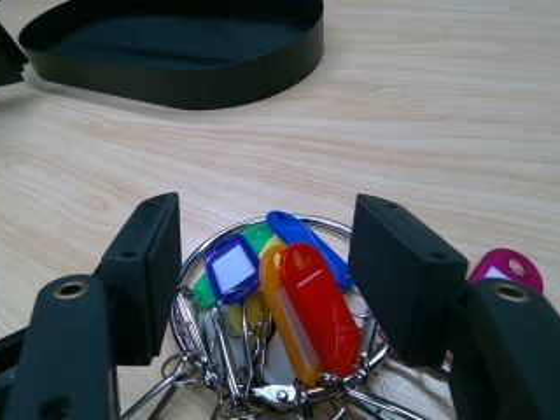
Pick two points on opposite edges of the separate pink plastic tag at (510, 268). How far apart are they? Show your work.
Actual size ~ 2.2 cm
Endpoints: (478, 264), (539, 273)
Size in pixels = sqrt((539 - 478)**2 + (273 - 264)**2) = 62 px
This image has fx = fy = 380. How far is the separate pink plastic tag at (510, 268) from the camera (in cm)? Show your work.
Distance = focal length * actual size / size in pixels = 380 * 2.2 / 62 = 13.5 cm
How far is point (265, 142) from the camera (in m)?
0.224
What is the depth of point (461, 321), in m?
0.069
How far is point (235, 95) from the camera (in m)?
0.250
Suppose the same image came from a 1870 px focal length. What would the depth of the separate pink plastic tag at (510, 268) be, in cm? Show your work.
Distance = focal length * actual size / size in pixels = 1870 * 2.2 / 62 = 66.4 cm
